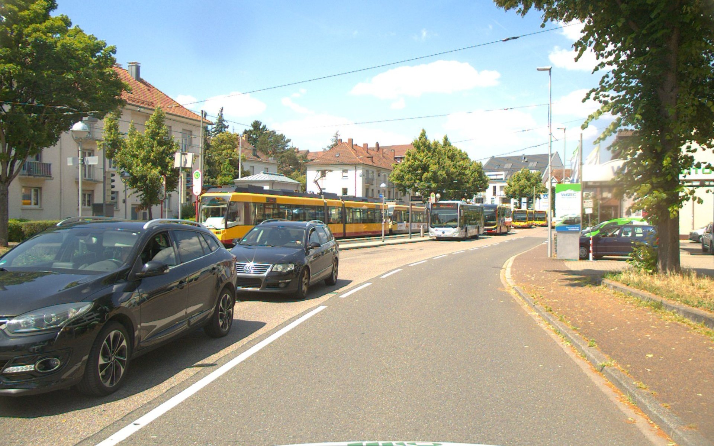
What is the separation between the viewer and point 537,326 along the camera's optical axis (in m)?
9.09

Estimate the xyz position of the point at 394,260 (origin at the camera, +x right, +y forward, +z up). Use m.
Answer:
(1.19, 22.97, -1.50)

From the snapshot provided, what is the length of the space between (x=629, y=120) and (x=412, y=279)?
6.52 m

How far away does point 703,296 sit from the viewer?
402 inches

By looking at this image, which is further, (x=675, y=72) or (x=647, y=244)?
(x=647, y=244)

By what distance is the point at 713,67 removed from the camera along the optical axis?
13173 millimetres

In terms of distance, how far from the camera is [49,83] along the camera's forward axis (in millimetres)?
24698

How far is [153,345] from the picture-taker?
6030 mm

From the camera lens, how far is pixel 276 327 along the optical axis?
28.3 feet

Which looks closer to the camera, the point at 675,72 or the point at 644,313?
the point at 644,313

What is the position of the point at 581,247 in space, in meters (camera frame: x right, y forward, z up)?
(9.38, 25.76, -1.14)

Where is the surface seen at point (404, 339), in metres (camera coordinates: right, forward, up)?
(0.55, 7.89, -1.50)

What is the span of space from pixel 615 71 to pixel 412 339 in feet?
30.3

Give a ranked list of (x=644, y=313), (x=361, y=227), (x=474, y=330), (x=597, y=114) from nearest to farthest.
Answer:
(x=474, y=330) < (x=644, y=313) < (x=597, y=114) < (x=361, y=227)

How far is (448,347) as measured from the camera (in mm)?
7323

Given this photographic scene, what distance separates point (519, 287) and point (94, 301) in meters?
10.7

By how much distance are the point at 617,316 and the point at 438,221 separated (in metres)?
39.3

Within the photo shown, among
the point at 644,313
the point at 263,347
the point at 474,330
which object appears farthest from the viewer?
the point at 644,313

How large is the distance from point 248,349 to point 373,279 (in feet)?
29.8

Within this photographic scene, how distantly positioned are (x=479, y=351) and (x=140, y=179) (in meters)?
29.6

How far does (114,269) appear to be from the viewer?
18.7ft

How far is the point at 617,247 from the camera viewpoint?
24.7m

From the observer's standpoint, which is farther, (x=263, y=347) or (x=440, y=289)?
(x=440, y=289)
